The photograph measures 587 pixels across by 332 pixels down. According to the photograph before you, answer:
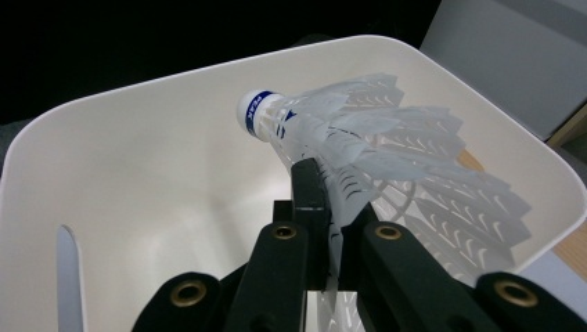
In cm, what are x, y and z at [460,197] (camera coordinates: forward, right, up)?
(11.6, 6.5, -1.2)

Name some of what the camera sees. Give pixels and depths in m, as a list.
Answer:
- shuttlecock (346, 148): 0.096 m

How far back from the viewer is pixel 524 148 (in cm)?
17.5

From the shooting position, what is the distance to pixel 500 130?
185 millimetres

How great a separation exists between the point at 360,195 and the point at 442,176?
0.177 feet

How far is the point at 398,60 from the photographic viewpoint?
23.4cm

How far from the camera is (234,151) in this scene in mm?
256

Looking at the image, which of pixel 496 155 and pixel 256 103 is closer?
pixel 256 103

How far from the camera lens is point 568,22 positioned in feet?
3.25

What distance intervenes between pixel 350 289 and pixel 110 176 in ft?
0.62

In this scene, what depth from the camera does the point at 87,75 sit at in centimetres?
93.6

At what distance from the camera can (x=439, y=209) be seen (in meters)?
0.12

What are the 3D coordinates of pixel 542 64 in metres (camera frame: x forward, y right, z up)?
(1.086, 0.905, 0.369)

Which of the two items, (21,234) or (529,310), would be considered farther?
(21,234)

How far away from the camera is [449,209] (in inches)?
4.55

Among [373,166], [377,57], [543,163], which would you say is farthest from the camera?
[377,57]

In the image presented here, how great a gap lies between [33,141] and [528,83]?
1468mm

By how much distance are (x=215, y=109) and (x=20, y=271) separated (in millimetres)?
138
